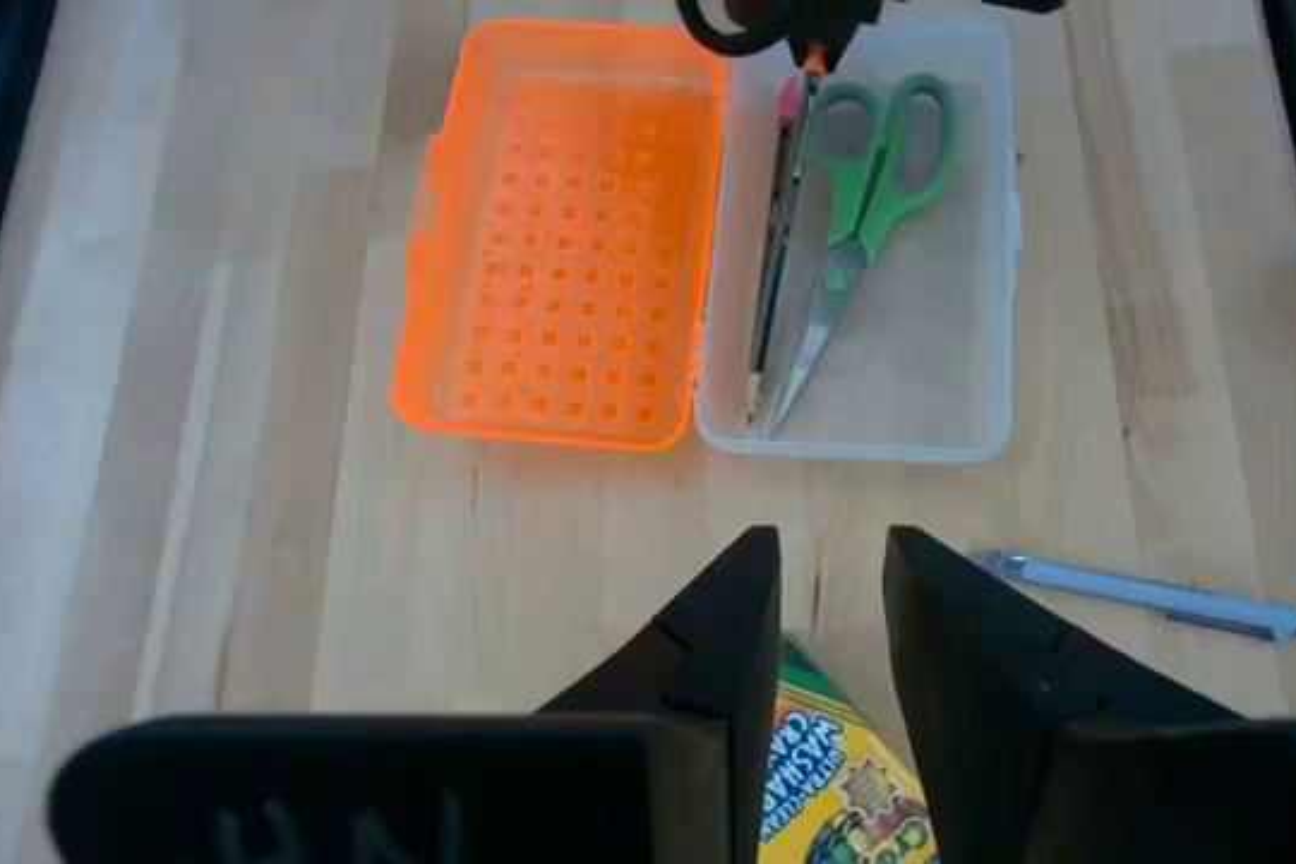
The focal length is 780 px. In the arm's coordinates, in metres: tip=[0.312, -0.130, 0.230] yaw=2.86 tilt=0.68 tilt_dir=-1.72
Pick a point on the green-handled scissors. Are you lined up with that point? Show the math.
Green-handled scissors: at (877, 202)
Spot straight below the gripper: (844, 662)
Error right in the image ~ 0.024 m
Error up in the image ~ 0.213 m
Image right, in the arm's axes = (cos(yaw), sin(yaw)) = (cos(2.86), sin(2.86)) = (-0.961, 0.278)
Image up, in the arm's axes = (-sin(yaw), cos(yaw)) = (-0.278, -0.961)
Move = error right * image right + error up * image up = 0.024 * (-0.961, 0.278) + 0.213 * (-0.278, -0.961) = (-0.082, -0.198) m
New position = tip + move = (0.312, -0.130) + (-0.082, -0.198) = (0.230, -0.328) m
Length of the move = sqrt((-0.082)**2 + (-0.198)**2) = 0.214 m
Lined up (within 0.02 m)? 0.214 >= 0.02, so no
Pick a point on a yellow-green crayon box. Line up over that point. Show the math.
Yellow-green crayon box: at (843, 812)
Spot straight below the gripper: (844, 662)
Error right in the image ~ -0.002 m
Error up in the image ~ -0.055 m
Image right, in the arm's axes = (cos(yaw), sin(yaw)) = (cos(2.86), sin(2.86)) = (-0.961, 0.278)
Image up, in the arm's axes = (-sin(yaw), cos(yaw)) = (-0.278, -0.961)
Move = error right * image right + error up * image up = -0.002 * (-0.961, 0.278) + (-0.055) * (-0.278, -0.961) = (0.017, 0.052) m
New position = tip + move = (0.312, -0.130) + (0.017, 0.052) = (0.329, -0.078) m
Length of the move = sqrt(0.017**2 + 0.052**2) = 0.055 m
Already lined up (within 0.02 m)? 0.055 >= 0.02, so no
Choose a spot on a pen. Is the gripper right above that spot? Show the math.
Pen: at (1261, 620)
Spot straight below the gripper: (844, 662)
Error right in the image ~ 0.165 m
Error up in the image ~ 0.015 m
Image right, in the arm's axes = (cos(yaw), sin(yaw)) = (cos(2.86), sin(2.86)) = (-0.961, 0.278)
Image up, in the arm's axes = (-sin(yaw), cos(yaw)) = (-0.278, -0.961)
Move = error right * image right + error up * image up = 0.165 * (-0.961, 0.278) + 0.015 * (-0.278, -0.961) = (-0.163, 0.031) m
New position = tip + move = (0.312, -0.130) + (-0.163, 0.031) = (0.149, -0.099) m
Length of the move = sqrt((-0.163)**2 + 0.031**2) = 0.166 m
Lined up (within 0.02 m)? 0.166 >= 0.02, so no
